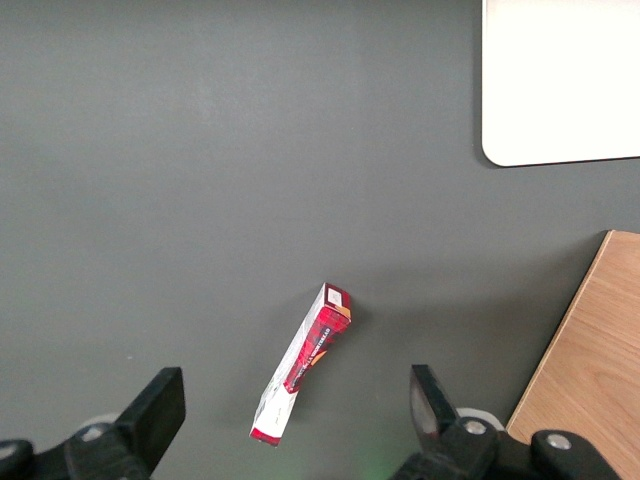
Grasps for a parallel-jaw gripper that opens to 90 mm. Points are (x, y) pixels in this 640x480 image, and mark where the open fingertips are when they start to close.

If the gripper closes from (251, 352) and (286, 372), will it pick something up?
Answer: No

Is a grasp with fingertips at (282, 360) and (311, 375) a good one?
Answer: Yes

